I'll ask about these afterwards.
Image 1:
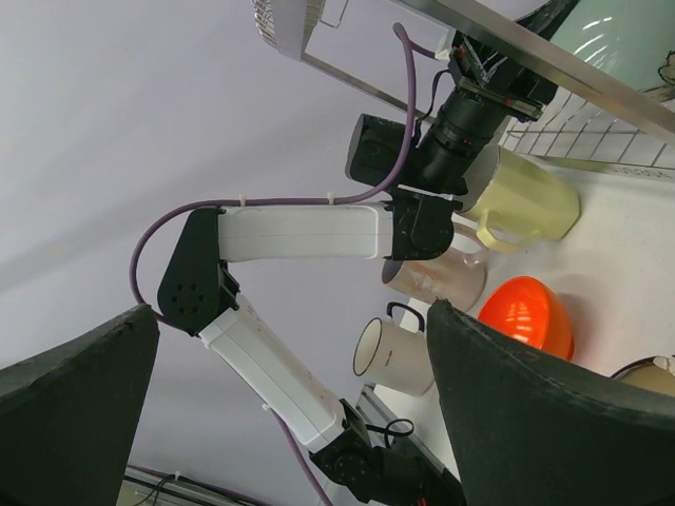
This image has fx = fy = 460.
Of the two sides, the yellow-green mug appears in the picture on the right.
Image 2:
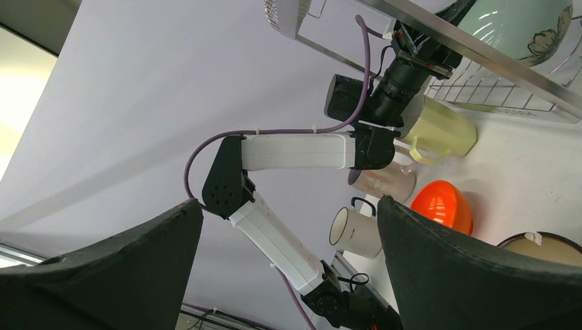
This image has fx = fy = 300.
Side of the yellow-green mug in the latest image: right.
